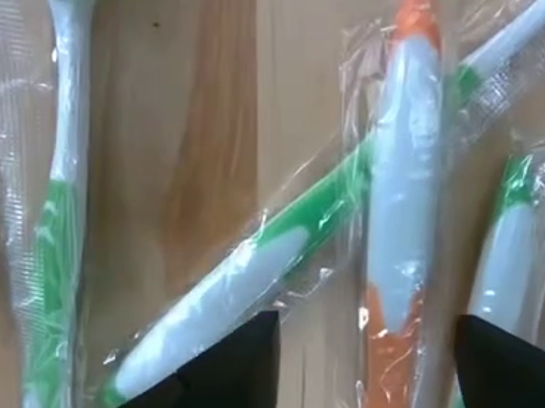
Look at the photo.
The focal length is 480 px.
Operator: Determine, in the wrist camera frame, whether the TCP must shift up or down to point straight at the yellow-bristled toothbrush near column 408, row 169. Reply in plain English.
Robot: Go up.
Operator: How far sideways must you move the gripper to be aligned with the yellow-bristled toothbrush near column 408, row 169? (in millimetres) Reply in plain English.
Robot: Estimate: 6 mm to the right.
